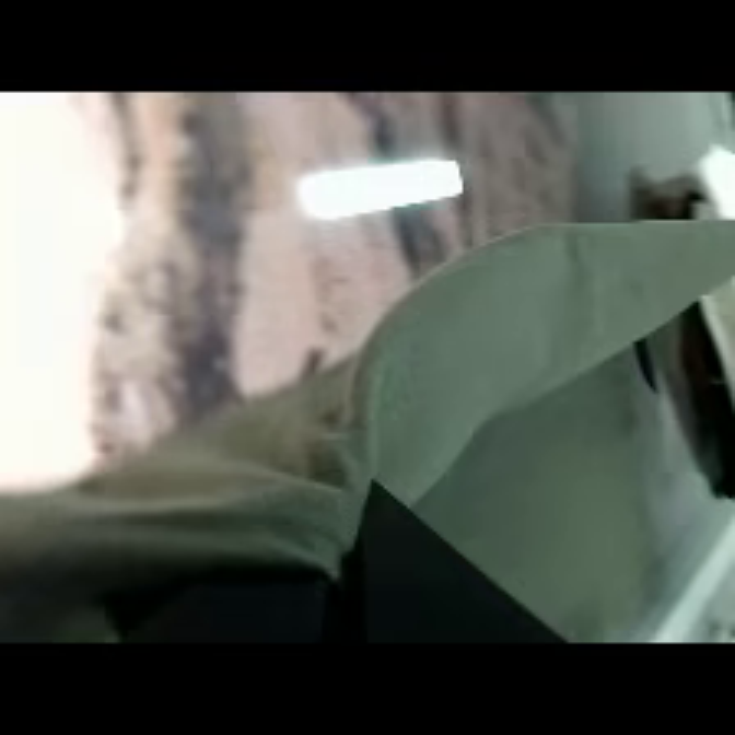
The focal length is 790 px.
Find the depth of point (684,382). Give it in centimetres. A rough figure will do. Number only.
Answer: 81
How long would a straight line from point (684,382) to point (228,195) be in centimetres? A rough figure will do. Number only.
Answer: 59
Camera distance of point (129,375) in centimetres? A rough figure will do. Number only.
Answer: 35
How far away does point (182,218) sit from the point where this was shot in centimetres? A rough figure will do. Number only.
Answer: 38
